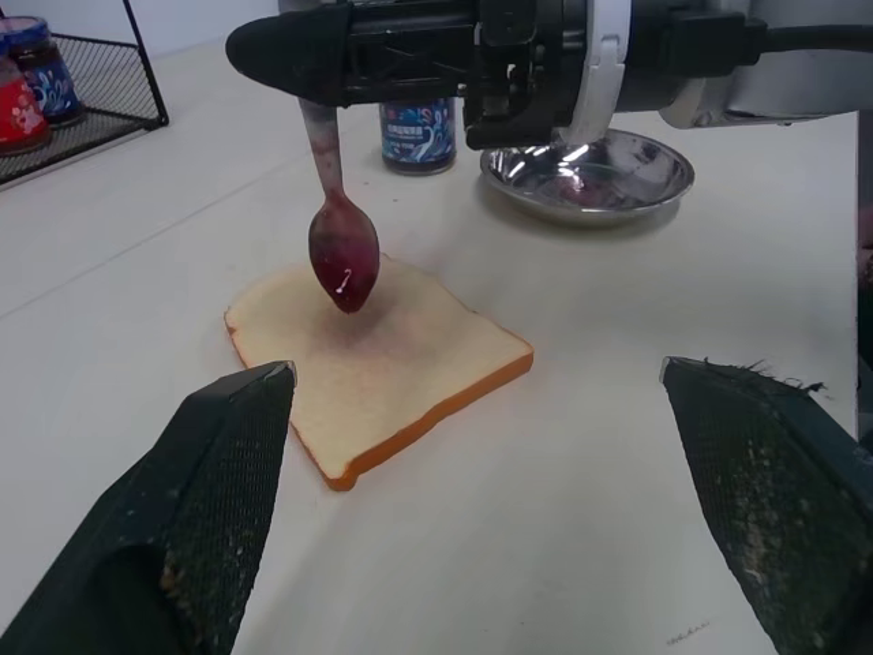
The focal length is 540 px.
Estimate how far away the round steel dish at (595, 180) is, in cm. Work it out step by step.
Physical span ≈ 12.6 cm
Edges: (506, 196), (690, 164)
Span in the image = √((690 - 506)² + (196 - 164)²) = 187 px
Depth = focal length × physical span / span in the image = 540 × 12.6 / 187 = 36.4 cm
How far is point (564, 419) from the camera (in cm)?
22.6
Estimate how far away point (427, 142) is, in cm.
38.9
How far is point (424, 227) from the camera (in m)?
0.350
